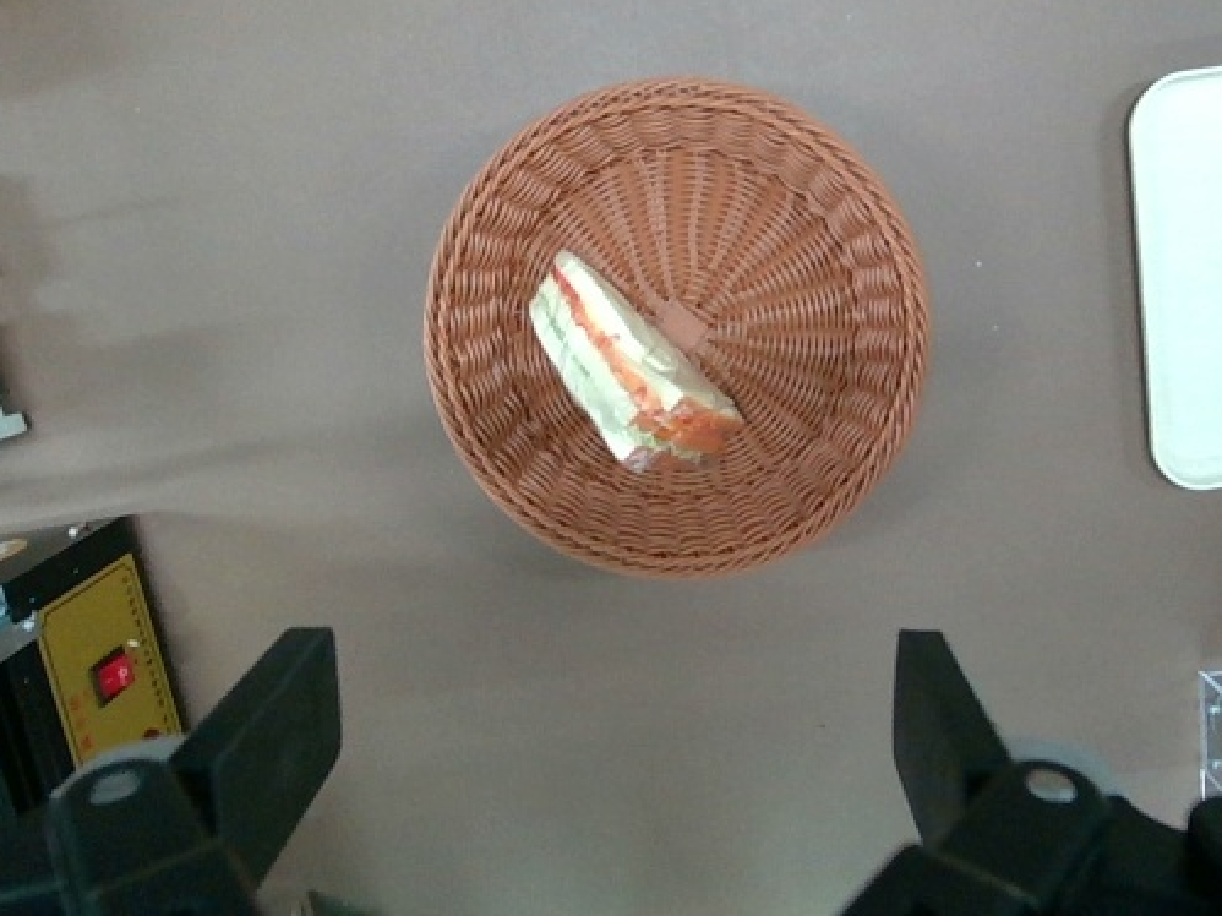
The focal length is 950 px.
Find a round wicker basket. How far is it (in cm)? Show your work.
Pixel: (811, 231)
Opposite edges: (424, 328), (926, 328)
Apparent span = 926 - 424 = 502 px
Physical span ≈ 29.1 cm
Distance = focal length × physical span / apparent span = 950 × 29.1 / 502 = 55.1 cm
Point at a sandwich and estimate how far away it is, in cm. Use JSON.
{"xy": [633, 366], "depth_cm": 50.3}
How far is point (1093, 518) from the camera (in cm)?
62.5
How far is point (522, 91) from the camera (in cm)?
58.4
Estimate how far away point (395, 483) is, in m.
0.62
